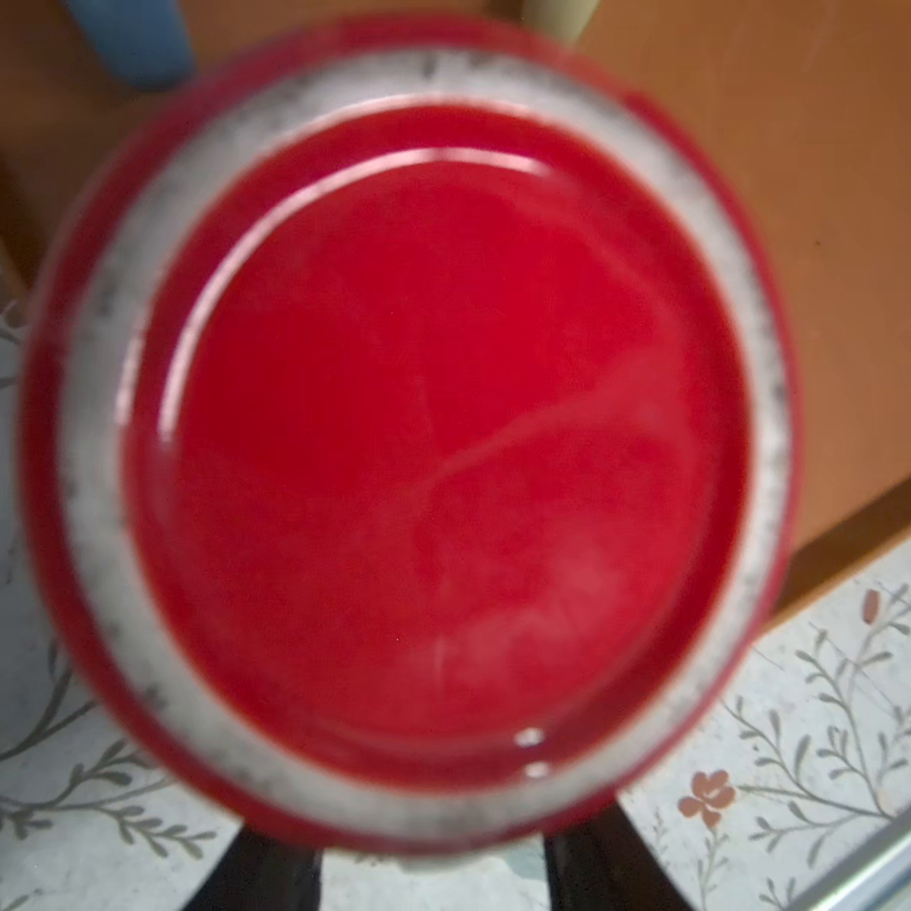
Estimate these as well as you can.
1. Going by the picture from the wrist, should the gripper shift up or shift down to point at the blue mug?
up
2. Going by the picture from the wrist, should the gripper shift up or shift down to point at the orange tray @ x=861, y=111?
up
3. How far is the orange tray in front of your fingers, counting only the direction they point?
about 11.6 cm
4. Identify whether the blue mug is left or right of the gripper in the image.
left
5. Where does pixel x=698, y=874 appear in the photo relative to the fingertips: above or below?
below
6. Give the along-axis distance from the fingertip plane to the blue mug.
about 4.2 cm
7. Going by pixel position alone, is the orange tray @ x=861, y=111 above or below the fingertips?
above
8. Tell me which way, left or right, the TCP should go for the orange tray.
right
